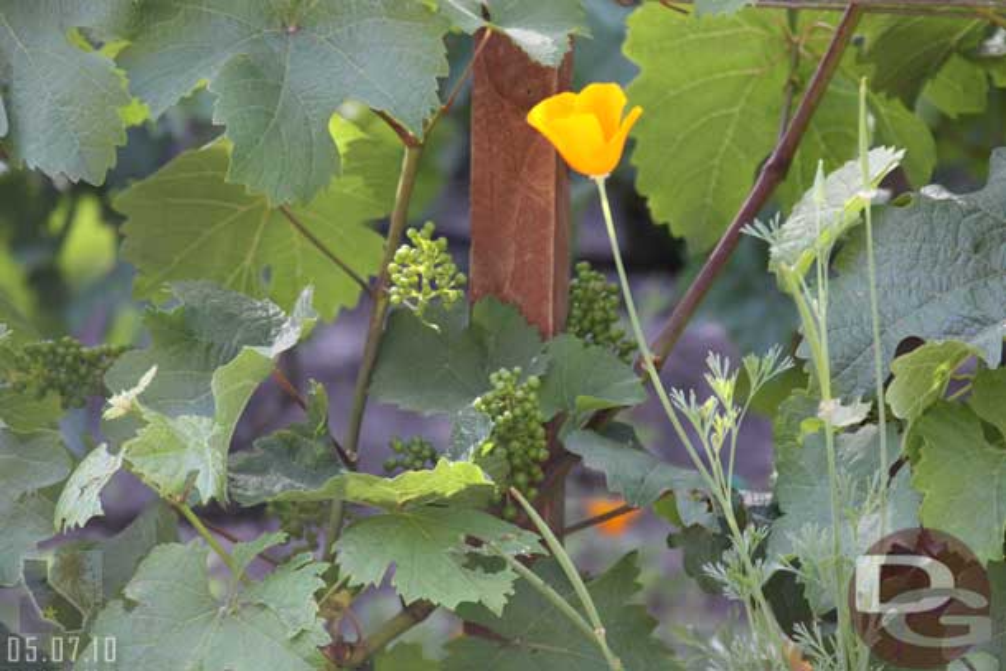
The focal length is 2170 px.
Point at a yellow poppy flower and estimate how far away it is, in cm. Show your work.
Pixel: (586, 126)
Opposite edges: (528, 114), (627, 136)
Size in pixels = √((627 - 528)² + (136 - 114)²) = 101 px
Physical size ≈ 4.0 cm
Depth = focal length · physical size / size in pixels = 2170 · 4.0 / 101 = 85.9 cm
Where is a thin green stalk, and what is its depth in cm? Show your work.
Pixel: (667, 401)
Opposite edges: (594, 180), (772, 628)
Size in pixels = √((772 - 594)² + (628 - 180)²) = 482 px
Physical size ≈ 20.0 cm
Depth = focal length · physical size / size in pixels = 2170 · 20.0 / 482 = 90.0 cm
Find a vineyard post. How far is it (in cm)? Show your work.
Pixel: (520, 201)
Opposite edges: (503, 40), (553, 528)
Size in pixels = √((553 - 503)² + (528 - 40)²) = 491 px
Physical size ≈ 22.9 cm
Depth = focal length · physical size / size in pixels = 2170 · 22.9 / 491 = 101.2 cm
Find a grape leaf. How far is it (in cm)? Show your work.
Pixel: (259, 231)
Opposite edges: (127, 234), (388, 208)
Size in pixels = √((388 - 127)² + (234 - 208)²) = 262 px
Physical size ≈ 13.4 cm
Depth = focal length · physical size / size in pixels = 2170 · 13.4 / 262 = 111.0 cm
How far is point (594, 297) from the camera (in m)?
1.023
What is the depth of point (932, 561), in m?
0.897
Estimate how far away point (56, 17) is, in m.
0.930
